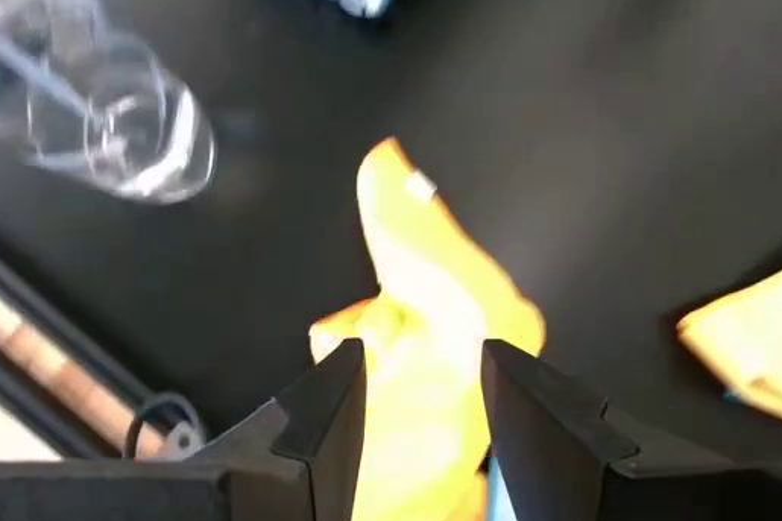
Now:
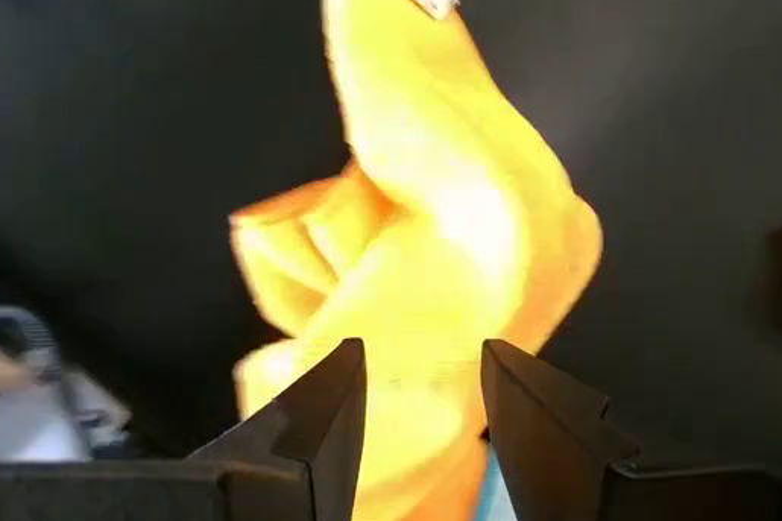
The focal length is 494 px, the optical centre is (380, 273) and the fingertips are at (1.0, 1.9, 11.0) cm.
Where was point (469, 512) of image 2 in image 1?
out of view
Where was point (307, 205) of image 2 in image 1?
[355, 315]
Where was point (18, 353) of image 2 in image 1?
[169, 430]
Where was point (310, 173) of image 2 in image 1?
[356, 299]
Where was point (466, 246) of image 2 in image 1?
[455, 338]
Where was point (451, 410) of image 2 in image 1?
[451, 440]
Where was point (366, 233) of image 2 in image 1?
[392, 332]
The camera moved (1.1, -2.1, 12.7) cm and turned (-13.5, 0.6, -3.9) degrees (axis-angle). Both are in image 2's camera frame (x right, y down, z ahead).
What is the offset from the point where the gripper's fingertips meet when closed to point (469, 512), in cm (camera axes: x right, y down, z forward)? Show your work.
Match in image 1: out of view, so can't triangulate
Depth by eye: about 24.2 cm
Right of the camera = (x - centre x) * depth / focal length = (469 - 380) * 24.2 / 494 = 4.4 cm
Down from the camera = (y - centre y) * depth / focal length = (512 - 273) * 24.2 / 494 = 11.7 cm
Offset = (right, down, depth) - fingertips = (4.4, 11.7, 24.2) - (1.0, 1.9, 11.0) = (3.4, 9.8, 13.2) cm
Is that point where the fingertips would close? no
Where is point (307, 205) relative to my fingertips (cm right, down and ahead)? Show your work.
Match in image 1: (355, 315)
Lens distortion: small
Corrected for the turn = (355, 315) rotated by (13.5, -0.6, 3.9) degrees = (351, 196)
Disparity in x = 351 - 307 = 44 px
Pixels from centre = 351 - 380 = -29 px
Depth = (focal length * move right - pixels from centre * move ahead) / disparity = (494 * 1.1 - (-29) * 12.7) / 44 = (543.4 - (-368.3)) / 44 = 911.7 / 44 = 20.7 cm
Right of the camera = (x - centre x) * depth / focal length = (307 - 380) * 20.7 / 494 = -3.1 cm
Down from the camera = (y - centre y) * depth / focal length = (205 - 273) * 20.7 / 494 = -2.8 cm
Offset = (right, down, depth) - fingertips = (-3.1, -2.8, 20.7) - (1.0, 1.9, 11.0) = (-4.1, -4.7, 9.7) cm
Is that point where the fingertips would close? no
